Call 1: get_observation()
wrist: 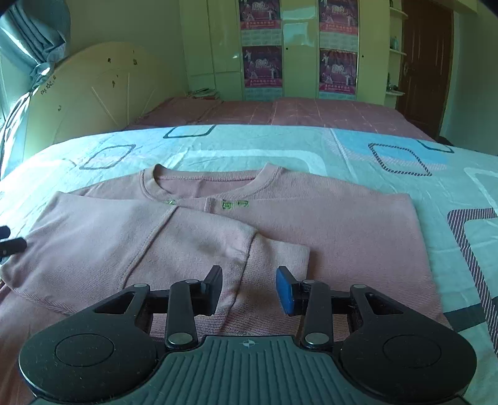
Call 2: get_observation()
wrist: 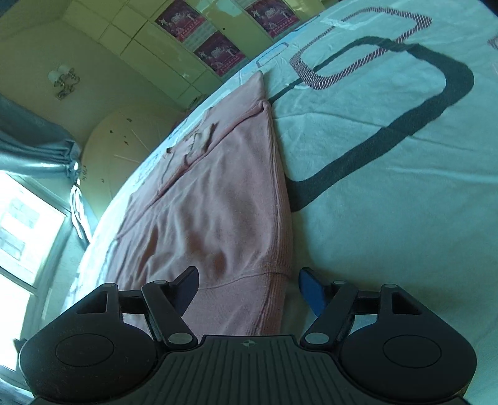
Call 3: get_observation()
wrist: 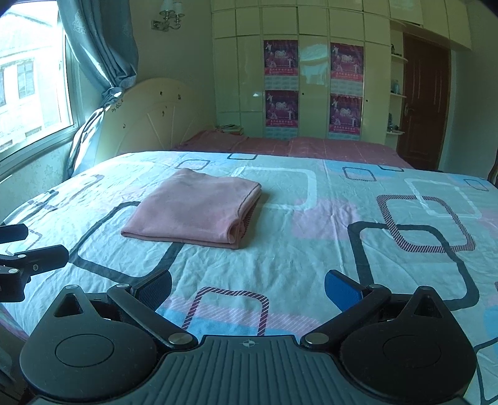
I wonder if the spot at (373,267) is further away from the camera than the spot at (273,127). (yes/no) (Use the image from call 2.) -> no
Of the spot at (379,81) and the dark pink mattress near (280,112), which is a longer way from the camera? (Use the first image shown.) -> the spot at (379,81)
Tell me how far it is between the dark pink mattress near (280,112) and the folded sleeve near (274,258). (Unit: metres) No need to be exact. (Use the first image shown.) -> 1.3 m
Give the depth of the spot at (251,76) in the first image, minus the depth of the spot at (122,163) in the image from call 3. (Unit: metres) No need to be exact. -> 1.2 m
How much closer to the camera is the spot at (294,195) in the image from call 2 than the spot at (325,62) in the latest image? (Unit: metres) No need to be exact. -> 1.9 m
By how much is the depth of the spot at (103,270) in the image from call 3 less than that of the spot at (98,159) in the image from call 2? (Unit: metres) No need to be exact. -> 1.0 m
